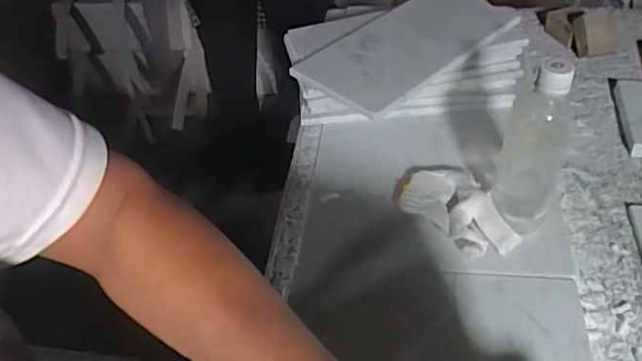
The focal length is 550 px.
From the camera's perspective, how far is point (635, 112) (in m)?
0.748

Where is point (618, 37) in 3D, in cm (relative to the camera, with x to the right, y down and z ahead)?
(50.5, -24.4, 90.2)

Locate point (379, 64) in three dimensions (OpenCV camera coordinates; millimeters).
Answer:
(77, -150, 711)

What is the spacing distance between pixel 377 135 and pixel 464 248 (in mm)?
239

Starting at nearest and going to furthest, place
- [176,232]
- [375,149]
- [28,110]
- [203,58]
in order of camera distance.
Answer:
[28,110] < [176,232] < [375,149] < [203,58]

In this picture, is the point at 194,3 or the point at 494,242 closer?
the point at 494,242

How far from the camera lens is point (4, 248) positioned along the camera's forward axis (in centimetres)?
26.7

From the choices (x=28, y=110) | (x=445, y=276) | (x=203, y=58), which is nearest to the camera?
(x=28, y=110)

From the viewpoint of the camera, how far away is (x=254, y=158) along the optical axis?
6.015 feet

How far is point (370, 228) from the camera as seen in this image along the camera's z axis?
2.072 ft

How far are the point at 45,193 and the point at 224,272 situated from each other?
0.092 meters

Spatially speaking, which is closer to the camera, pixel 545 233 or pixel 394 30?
pixel 545 233

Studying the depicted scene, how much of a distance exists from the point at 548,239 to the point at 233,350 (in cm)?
45.5

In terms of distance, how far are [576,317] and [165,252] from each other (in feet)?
1.426

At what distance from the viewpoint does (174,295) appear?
0.928ft

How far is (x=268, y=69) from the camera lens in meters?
1.779

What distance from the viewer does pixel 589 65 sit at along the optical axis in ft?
2.815

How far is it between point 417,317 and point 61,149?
39.6cm

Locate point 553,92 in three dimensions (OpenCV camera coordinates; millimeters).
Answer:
(215, -81, 493)

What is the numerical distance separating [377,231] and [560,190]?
0.242 m

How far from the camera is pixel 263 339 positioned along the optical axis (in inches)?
10.09

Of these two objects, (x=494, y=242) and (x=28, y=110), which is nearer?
(x=28, y=110)

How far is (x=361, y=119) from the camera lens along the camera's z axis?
77.6 cm
